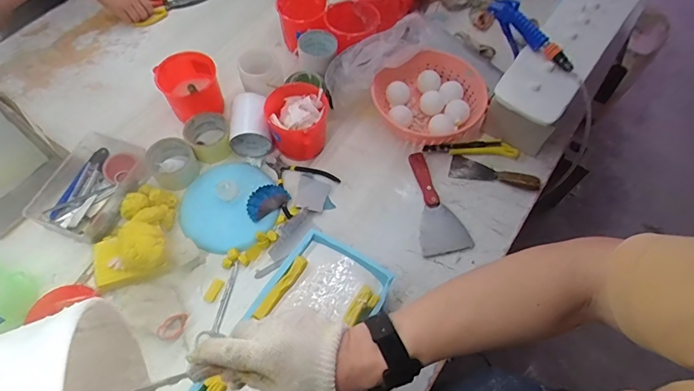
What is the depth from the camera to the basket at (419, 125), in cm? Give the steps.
Edge pixels: (371, 97), (488, 97)
True size parallel to the image plane: about 24.7 cm
Size in pixels = 488 - 371 = 117 px
Focal length: about 420 px
Distance from the camera = focal length * true size / size in pixels = 420 * 24.7 / 117 = 88.7 cm
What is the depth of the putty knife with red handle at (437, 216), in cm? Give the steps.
Edge pixels: (420, 152), (443, 254)
True size parallel to the image plane: about 20.3 cm
Size in pixels = sqrt((443 - 420)^2 + (254 - 152)^2) = 105 px
Distance from the camera = focal length * true size / size in pixels = 420 * 20.3 / 105 = 81.2 cm
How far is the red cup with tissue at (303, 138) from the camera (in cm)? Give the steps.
Edge pixels: (296, 82), (296, 161)
True size parallel to the image plane: about 15.6 cm
Size in pixels = 161 - 82 = 79 px
Distance from the camera = focal length * true size / size in pixels = 420 * 15.6 / 79 = 82.9 cm
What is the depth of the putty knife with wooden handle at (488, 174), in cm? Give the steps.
Edge pixels: (449, 167), (540, 181)
True size parallel to the image plane: about 18.6 cm
Size in pixels = sqrt((540 - 449)^2 + (181 - 167)^2) = 92 px
Distance from the camera = focal length * true size / size in pixels = 420 * 18.6 / 92 = 84.9 cm
